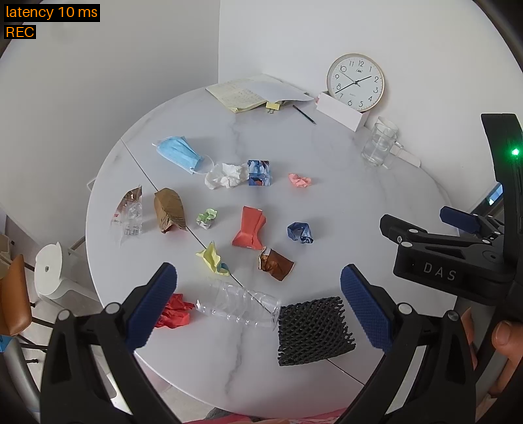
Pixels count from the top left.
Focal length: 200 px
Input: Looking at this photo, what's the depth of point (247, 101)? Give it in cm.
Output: 67.6 cm
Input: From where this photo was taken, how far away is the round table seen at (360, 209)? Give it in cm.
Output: 45.2 cm
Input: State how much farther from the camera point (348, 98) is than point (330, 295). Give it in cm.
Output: 32.2 cm
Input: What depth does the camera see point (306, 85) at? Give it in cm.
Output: 80.7 cm
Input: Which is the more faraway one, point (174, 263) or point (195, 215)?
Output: Point (195, 215)
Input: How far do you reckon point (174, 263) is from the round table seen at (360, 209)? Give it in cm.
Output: 43.2 cm
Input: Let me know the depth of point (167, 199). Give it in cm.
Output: 36.8 cm
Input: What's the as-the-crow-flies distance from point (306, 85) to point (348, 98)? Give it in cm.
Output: 25.7 cm
